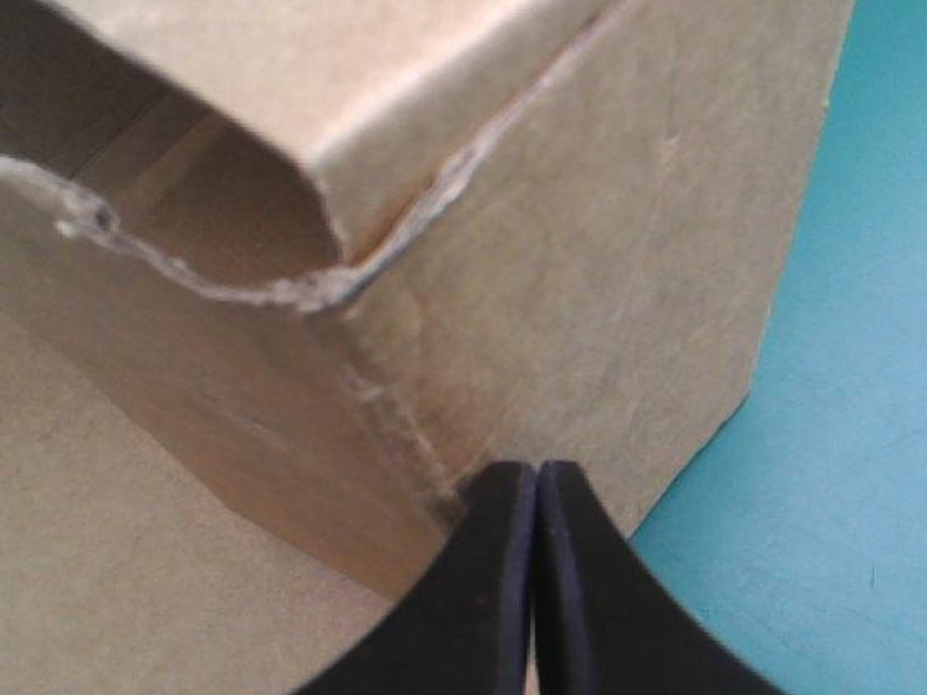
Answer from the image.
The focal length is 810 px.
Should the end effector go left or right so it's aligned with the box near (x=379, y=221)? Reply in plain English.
I'm going with left.
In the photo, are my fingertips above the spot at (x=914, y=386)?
No.
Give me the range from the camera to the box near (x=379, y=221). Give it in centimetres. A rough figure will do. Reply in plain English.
8 centimetres or so.
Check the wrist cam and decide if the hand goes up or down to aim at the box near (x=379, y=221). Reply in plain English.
Move the hand up.
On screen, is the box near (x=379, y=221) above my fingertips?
Yes.
